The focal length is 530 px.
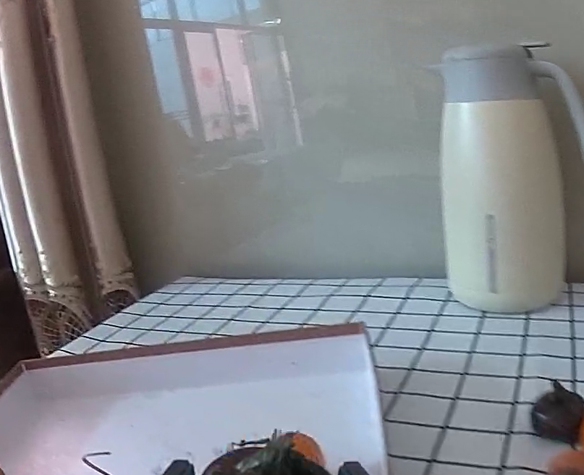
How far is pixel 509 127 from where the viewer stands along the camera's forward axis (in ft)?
1.599

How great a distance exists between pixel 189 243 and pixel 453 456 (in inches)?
23.44

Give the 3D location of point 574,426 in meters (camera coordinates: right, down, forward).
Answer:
(0.186, 0.114, 0.301)

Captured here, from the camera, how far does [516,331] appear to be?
0.481m

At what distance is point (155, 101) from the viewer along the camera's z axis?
802 millimetres

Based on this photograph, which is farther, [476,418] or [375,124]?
[375,124]

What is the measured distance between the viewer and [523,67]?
48.2 cm

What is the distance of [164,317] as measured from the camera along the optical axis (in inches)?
26.35

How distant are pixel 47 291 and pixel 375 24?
0.623m

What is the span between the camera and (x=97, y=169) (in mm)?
805

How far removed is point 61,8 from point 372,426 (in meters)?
0.752

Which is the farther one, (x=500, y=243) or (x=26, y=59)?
(x=26, y=59)

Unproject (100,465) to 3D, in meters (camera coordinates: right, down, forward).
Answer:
(-0.145, 0.166, 0.360)

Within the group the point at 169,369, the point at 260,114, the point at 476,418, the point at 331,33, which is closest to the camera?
the point at 476,418

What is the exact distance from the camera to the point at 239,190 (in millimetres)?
775

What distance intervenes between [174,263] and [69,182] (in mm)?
217

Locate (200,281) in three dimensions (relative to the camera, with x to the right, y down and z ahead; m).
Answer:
(-0.137, 0.064, 0.800)

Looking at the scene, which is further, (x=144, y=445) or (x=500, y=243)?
(x=500, y=243)

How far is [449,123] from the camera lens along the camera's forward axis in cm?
53.2

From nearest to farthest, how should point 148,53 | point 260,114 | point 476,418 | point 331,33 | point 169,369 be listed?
point 476,418 < point 169,369 < point 331,33 < point 260,114 < point 148,53

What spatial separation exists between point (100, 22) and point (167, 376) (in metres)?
0.634

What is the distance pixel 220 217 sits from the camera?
2.623 ft

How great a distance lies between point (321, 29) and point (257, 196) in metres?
0.252
